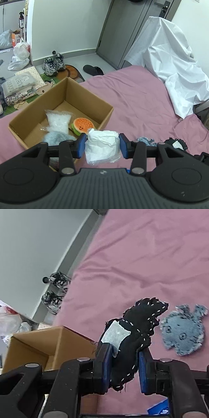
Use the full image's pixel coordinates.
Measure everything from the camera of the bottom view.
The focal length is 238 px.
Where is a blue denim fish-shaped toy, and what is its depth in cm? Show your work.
Location: (183, 331)
Edge pixels: (179, 354), (185, 304)
Span in the image = sqrt((185 - 179)^2 + (354 - 304)^2) = 50 px
True span ≈ 6.3 cm
Depth = focal length * true span / span in the image = 238 * 6.3 / 50 = 30.0 cm
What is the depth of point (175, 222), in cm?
42.1
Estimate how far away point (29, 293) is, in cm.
139.8
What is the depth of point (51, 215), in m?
1.462
